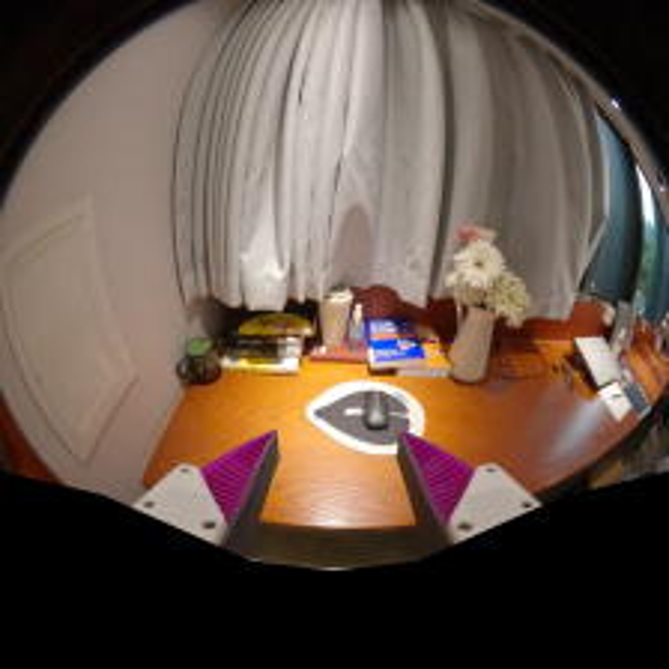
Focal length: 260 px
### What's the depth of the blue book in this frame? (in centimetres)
71.7 cm

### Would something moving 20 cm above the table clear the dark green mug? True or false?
true

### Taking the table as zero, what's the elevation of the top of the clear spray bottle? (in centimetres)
13.3 cm

